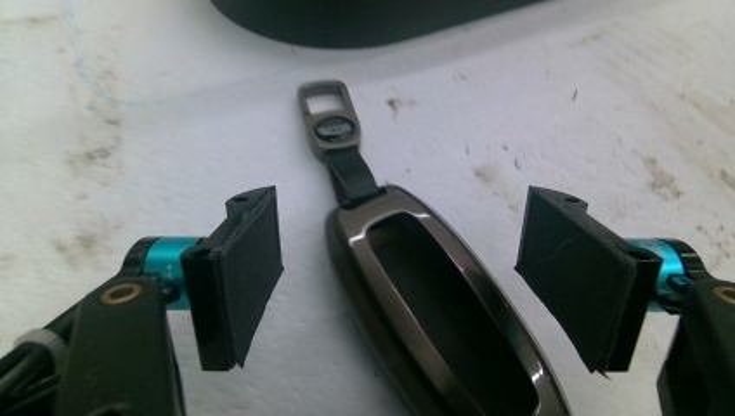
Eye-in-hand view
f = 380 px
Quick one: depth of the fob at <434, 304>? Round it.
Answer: 4 in.
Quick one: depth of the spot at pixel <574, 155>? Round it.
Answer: 6 in.
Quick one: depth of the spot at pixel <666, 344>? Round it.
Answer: 4 in.
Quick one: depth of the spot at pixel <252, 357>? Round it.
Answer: 4 in.
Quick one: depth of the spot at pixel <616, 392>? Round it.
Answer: 4 in.
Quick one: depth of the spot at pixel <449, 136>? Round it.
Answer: 6 in.
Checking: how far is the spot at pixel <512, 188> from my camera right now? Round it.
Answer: 6 in.
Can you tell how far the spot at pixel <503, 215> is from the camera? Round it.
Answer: 6 in.
